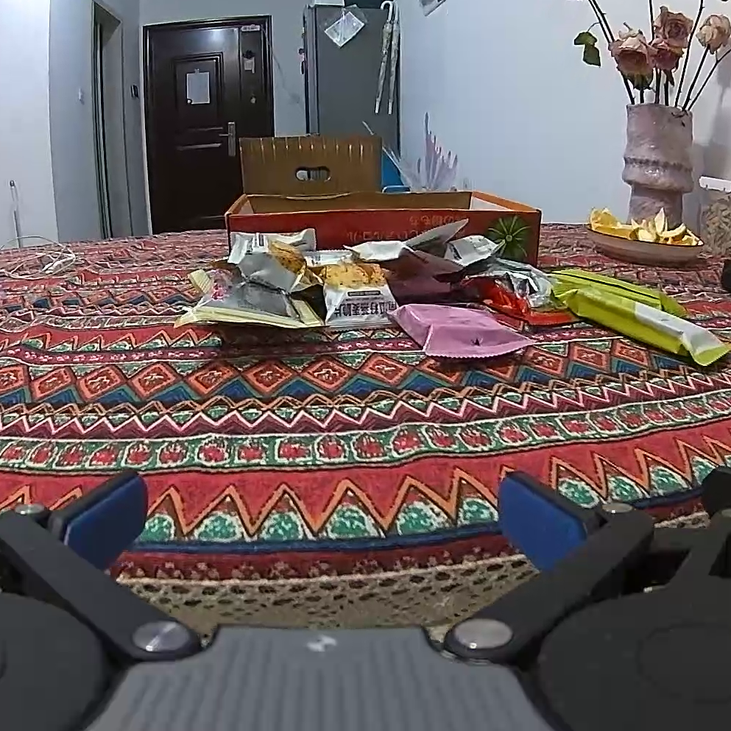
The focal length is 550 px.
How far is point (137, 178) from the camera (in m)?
4.442
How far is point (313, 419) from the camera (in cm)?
27.4
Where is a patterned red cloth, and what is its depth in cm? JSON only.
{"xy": [285, 453], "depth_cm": 24.4}
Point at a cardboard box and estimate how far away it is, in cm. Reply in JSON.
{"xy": [277, 164], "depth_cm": 142.7}
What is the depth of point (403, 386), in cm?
30.8
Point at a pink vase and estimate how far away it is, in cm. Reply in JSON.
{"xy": [657, 157], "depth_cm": 75.2}
